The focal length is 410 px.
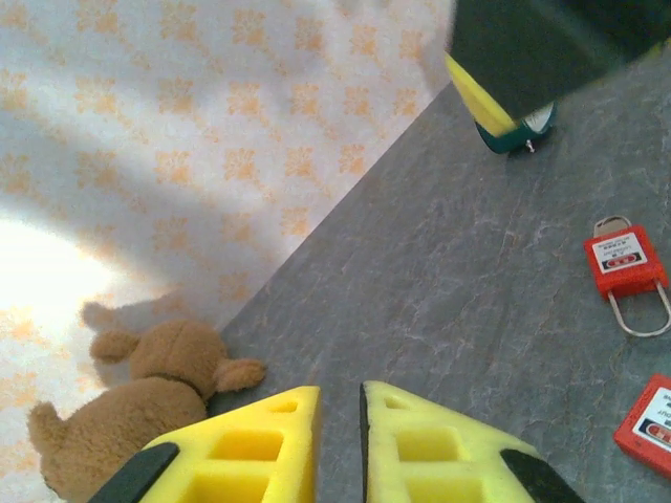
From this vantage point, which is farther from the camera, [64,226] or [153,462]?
[64,226]

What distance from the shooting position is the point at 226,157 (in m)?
0.601

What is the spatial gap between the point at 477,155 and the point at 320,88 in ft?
0.887

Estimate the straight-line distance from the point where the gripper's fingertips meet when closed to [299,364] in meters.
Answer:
0.386

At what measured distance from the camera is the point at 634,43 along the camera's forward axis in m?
0.101

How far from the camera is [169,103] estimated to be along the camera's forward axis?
0.553 meters

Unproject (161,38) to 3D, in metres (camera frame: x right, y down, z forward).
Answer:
(-0.220, -0.280, 0.534)

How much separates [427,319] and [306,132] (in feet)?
1.253

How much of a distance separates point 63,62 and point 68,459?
1.455 ft

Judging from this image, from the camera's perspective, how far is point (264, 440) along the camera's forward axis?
0.070 metres

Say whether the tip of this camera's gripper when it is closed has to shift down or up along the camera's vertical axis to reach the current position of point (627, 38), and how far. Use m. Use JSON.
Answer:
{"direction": "up", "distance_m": 0.088}

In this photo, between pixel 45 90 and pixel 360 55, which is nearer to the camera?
pixel 45 90

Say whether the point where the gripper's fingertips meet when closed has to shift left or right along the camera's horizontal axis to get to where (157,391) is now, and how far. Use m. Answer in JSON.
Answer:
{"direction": "left", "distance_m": 0.188}

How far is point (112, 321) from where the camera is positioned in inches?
22.65

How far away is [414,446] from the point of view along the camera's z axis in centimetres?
7.2

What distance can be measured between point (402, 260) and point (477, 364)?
0.573 feet

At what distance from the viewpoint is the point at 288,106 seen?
0.627 meters

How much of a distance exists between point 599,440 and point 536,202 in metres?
0.232

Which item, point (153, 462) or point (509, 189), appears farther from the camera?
point (509, 189)

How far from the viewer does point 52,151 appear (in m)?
0.506

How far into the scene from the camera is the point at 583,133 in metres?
0.426

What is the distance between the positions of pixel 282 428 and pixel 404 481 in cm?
2.4

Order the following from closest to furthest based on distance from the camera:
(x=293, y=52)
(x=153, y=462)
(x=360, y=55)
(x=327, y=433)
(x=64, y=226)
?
1. (x=153, y=462)
2. (x=327, y=433)
3. (x=64, y=226)
4. (x=293, y=52)
5. (x=360, y=55)

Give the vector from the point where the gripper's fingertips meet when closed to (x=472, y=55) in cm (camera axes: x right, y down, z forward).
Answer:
(4.4, -9.8, 3.8)

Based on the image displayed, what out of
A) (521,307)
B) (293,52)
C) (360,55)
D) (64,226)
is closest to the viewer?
(521,307)

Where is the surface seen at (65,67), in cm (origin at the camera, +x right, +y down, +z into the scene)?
(-32.1, -22.4, 49.5)

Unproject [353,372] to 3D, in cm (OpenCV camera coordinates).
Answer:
(2.3, 11.8, 40.5)
